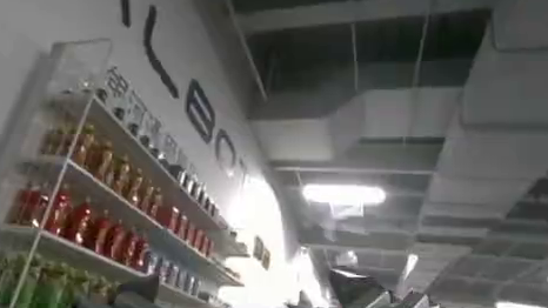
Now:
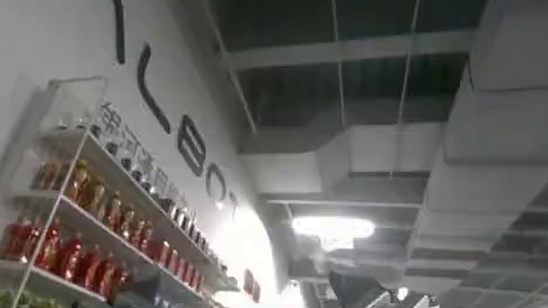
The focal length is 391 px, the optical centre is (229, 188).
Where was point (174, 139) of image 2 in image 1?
[182, 104]
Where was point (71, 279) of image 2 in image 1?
[81, 243]
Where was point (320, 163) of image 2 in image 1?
[332, 130]
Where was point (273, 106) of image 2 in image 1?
[284, 70]
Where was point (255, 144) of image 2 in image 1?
[265, 109]
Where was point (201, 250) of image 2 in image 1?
[211, 217]
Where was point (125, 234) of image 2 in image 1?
[134, 199]
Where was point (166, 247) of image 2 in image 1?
[175, 213]
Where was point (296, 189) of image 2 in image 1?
[307, 156]
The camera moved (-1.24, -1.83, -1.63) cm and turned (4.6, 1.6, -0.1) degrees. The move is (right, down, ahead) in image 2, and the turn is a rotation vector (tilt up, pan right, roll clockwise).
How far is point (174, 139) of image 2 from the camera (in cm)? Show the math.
In image 1: (182, 104)
Lens distortion: small
Corrected for the turn = (182, 104) rotated by (-4.6, -1.6, 0.1) degrees = (172, 136)
Parallax in y = 136 − 139 = -3 px, too small to triangulate
Estimated depth ≈ 334.1 cm
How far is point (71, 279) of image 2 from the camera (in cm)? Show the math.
In image 1: (81, 243)
Lens distortion: small
Corrected for the turn = (81, 243) rotated by (-4.6, -1.6, 0.1) degrees = (66, 276)
Parallax in x = 66 − 71 = -5 px, too small to triangulate
Estimated depth ≈ 177.9 cm
